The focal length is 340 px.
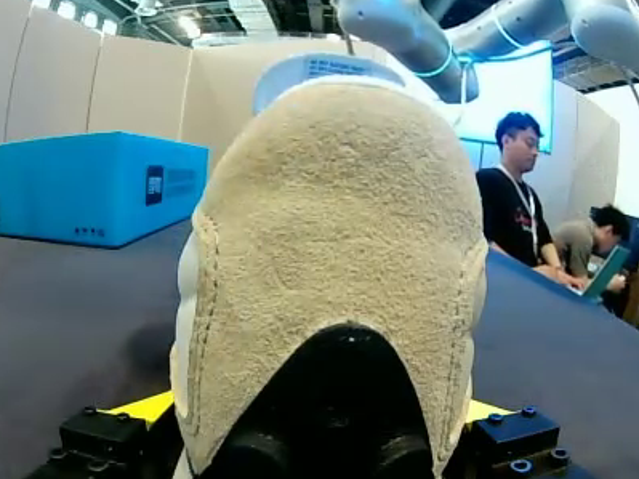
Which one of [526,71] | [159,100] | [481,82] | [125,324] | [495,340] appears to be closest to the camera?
[125,324]

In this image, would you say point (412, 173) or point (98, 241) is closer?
point (412, 173)

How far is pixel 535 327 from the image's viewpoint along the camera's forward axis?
0.870 feet

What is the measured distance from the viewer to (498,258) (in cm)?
57.7

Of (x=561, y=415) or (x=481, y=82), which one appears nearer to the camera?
(x=561, y=415)

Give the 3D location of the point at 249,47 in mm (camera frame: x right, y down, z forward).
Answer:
(-542, -1532, 2333)

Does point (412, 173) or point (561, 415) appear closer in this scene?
point (412, 173)

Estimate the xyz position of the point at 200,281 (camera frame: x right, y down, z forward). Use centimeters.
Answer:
(-2.6, 0.9, 7.2)

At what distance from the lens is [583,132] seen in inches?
73.41

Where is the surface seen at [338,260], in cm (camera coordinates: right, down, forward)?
(0.4, 0.4, 7.1)

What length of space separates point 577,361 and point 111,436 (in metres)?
0.299

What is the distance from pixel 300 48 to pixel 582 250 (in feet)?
7.532

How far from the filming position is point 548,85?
1.343 m

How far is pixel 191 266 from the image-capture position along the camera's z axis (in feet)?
0.250

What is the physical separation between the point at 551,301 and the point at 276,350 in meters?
0.418

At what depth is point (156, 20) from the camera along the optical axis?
4.470 metres

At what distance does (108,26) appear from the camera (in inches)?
161.76

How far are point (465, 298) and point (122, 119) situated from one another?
2776mm

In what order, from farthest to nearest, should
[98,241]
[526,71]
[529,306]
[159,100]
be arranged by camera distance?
[159,100]
[526,71]
[98,241]
[529,306]

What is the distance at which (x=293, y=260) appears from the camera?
7.1cm

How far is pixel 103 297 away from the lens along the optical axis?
0.741 feet

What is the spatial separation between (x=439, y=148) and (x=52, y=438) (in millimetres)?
169

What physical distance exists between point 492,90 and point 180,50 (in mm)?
2376
